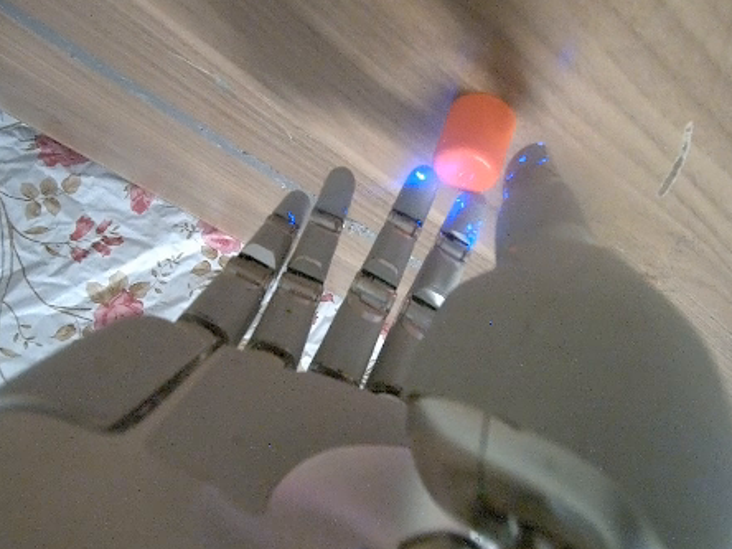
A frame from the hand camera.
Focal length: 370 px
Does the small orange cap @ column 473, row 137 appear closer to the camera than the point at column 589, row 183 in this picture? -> yes
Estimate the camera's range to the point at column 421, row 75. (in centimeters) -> about 14.8 cm
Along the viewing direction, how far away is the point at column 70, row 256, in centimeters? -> about 43.0 cm
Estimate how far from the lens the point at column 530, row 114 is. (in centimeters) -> about 14.4 cm
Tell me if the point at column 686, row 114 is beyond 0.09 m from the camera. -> yes
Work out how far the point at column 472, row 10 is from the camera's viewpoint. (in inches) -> about 4.7 in
